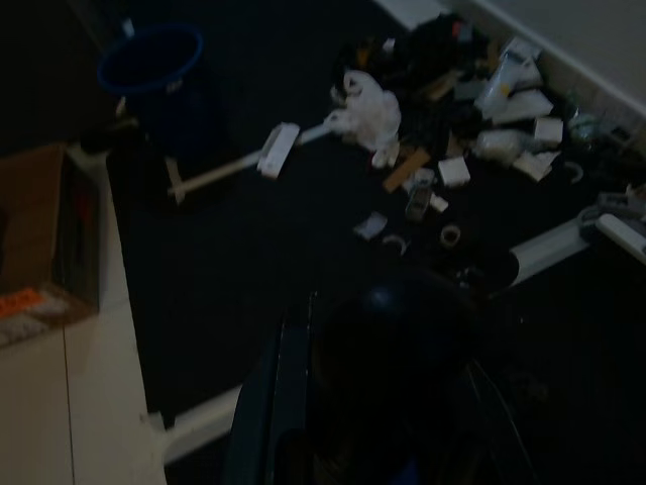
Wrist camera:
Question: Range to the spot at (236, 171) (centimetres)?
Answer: 91.5 cm

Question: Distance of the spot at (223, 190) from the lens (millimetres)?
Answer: 891 mm

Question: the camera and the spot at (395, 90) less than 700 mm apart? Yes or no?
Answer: No

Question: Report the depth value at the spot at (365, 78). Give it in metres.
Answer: 0.864 m

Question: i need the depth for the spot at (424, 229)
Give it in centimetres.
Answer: 75.5 cm

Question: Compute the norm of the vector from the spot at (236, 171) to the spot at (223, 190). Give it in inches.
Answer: 2.2 in

